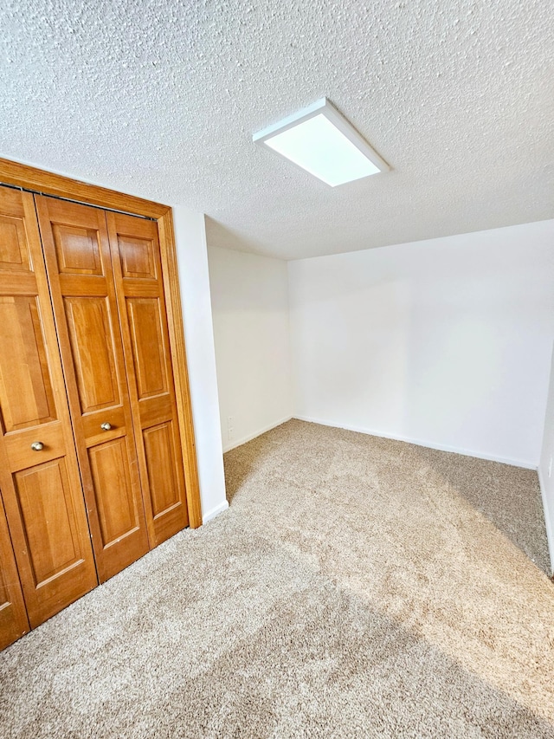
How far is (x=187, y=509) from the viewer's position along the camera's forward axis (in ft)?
7.25

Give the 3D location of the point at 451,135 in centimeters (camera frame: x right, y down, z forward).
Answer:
(69, -93, 123)

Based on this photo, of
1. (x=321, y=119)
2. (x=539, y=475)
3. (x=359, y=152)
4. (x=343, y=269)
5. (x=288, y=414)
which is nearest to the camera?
(x=321, y=119)

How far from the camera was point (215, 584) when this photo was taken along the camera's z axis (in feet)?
5.74

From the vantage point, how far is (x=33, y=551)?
151 cm

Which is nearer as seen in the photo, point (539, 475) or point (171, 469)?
point (171, 469)

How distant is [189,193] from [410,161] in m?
1.16

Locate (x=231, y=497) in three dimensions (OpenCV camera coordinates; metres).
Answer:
(-0.38, 1.07, 2.57)

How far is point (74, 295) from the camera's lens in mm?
1575

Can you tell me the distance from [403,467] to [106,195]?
3.11 metres

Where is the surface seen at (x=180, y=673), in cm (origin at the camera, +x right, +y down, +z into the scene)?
(-41, 129, 131)

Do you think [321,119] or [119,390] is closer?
[321,119]

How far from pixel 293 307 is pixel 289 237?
1466 millimetres

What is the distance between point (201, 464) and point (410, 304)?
264 centimetres

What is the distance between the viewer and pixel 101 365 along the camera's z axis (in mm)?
1698

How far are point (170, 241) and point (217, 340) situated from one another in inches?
57.1

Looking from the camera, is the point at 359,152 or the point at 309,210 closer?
the point at 359,152

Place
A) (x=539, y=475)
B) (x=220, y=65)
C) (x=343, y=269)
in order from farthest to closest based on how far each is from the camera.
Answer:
(x=343, y=269)
(x=539, y=475)
(x=220, y=65)

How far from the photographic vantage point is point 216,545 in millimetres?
2051

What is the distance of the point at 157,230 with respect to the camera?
1.89 meters

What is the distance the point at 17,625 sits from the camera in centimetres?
147

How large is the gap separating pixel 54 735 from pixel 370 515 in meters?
1.92

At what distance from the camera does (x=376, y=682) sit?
1.25 metres
